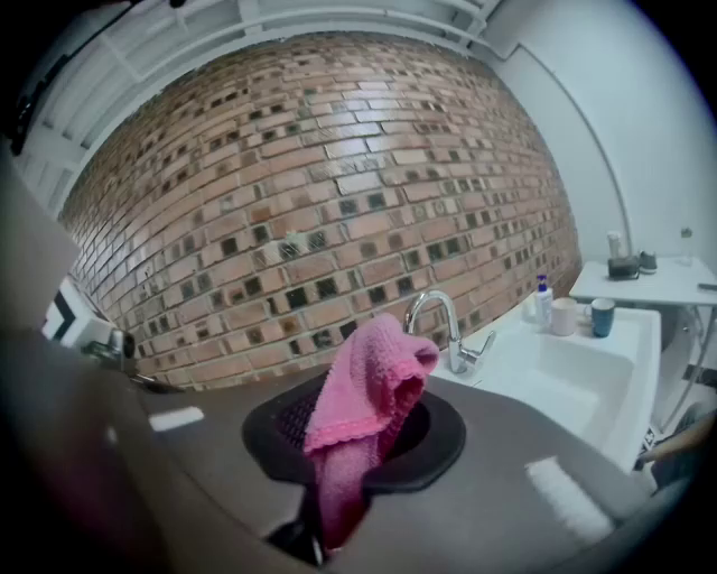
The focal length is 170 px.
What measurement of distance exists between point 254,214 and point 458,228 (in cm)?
56.5

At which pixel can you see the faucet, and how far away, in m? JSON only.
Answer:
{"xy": [456, 354], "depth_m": 0.385}

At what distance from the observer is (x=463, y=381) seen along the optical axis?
358mm

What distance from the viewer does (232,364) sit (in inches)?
14.74

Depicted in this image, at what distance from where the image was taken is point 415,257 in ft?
1.421

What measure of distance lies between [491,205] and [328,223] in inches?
21.65

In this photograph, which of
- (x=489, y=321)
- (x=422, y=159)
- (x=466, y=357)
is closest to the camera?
(x=466, y=357)

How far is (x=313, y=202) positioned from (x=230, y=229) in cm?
22.5

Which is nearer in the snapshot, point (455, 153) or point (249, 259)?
point (249, 259)

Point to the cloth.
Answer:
(364, 392)

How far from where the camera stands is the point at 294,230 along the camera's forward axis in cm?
38.5

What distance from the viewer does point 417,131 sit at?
1.375ft

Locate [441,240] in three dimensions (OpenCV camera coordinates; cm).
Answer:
(23.3, -12.6, 44.2)

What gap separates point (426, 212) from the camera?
0.432 m

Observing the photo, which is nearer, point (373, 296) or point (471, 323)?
point (373, 296)

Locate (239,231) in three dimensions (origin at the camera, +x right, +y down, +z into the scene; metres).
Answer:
(-0.302, -0.134, 0.362)

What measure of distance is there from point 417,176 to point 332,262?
34.8 centimetres

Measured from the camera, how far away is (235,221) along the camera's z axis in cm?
35.9

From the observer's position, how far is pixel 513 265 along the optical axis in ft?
1.614
